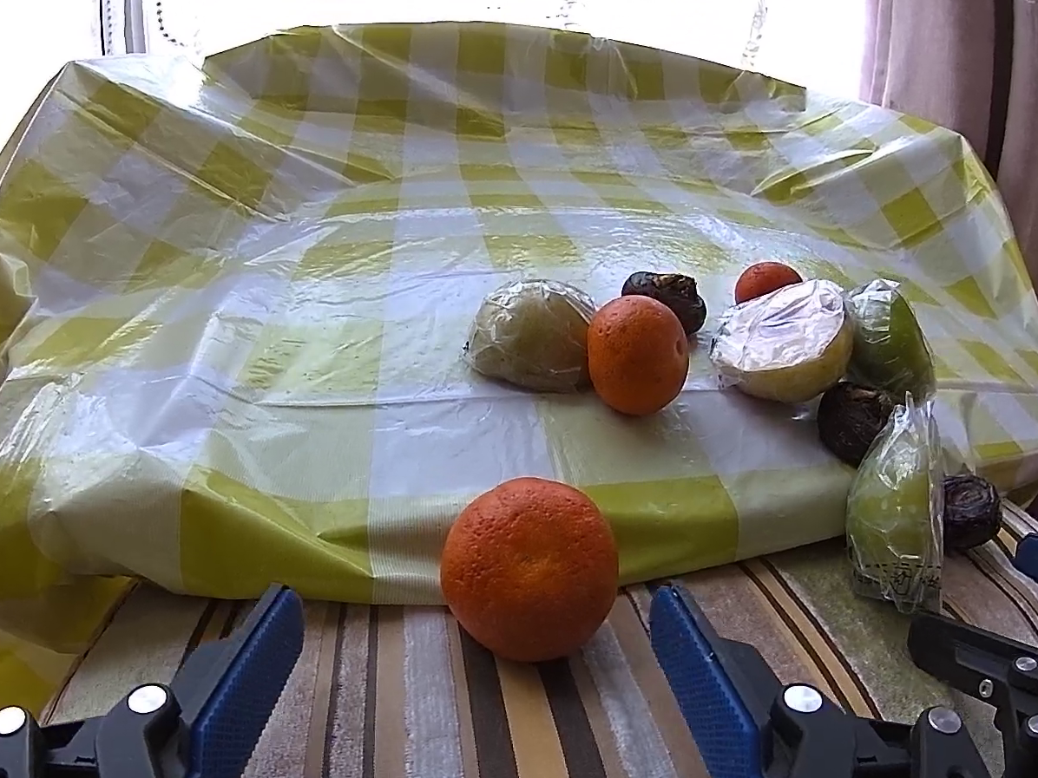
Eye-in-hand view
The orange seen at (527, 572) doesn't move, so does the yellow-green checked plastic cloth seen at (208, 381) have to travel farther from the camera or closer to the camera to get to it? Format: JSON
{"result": "closer"}

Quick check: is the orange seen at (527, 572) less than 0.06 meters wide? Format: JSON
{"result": true}

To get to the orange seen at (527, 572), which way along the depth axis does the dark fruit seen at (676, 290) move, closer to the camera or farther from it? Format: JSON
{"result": "closer"}

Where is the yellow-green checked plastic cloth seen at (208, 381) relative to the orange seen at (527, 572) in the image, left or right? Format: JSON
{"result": "left"}

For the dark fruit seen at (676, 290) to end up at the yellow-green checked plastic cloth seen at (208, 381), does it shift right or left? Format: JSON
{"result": "left"}

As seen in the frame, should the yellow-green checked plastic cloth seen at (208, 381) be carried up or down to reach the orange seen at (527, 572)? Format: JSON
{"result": "down"}

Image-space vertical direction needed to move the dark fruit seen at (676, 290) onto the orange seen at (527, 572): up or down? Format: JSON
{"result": "down"}

